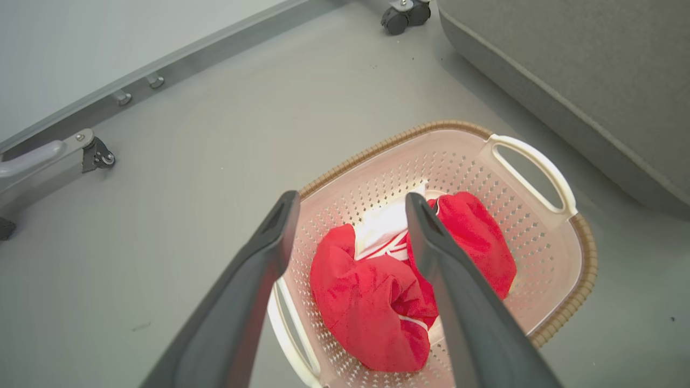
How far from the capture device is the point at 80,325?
1.371 ft

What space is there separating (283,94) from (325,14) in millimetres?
302

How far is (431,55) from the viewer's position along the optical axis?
0.615m

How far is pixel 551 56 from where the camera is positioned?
346 mm

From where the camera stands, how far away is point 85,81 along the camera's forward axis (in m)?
0.527

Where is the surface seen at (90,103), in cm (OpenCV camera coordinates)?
(-56.4, -18.3, 56.3)

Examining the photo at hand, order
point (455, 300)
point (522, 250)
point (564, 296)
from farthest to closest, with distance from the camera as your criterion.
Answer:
1. point (522, 250)
2. point (564, 296)
3. point (455, 300)

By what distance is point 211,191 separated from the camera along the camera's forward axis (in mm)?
510

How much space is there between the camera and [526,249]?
31.8 cm

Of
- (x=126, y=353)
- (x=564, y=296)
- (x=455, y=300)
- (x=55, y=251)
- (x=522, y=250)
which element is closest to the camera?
(x=455, y=300)

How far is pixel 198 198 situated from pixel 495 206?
50.6 cm

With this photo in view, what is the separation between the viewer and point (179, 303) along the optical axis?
0.417m

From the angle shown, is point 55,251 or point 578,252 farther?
point 55,251

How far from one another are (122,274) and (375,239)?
0.449m

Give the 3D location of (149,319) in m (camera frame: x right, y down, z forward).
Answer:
(-0.312, 0.216, 0.411)

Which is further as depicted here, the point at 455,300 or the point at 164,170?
the point at 164,170

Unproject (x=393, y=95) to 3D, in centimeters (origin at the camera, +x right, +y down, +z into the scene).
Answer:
(10.8, -19.6, 57.1)

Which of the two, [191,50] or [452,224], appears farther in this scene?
[191,50]

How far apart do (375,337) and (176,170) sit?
0.505 meters

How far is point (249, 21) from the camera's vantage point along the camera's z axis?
0.613 m

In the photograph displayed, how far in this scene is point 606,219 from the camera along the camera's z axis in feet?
1.302

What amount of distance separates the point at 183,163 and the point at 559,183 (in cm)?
62.5

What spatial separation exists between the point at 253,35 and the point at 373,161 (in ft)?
1.811
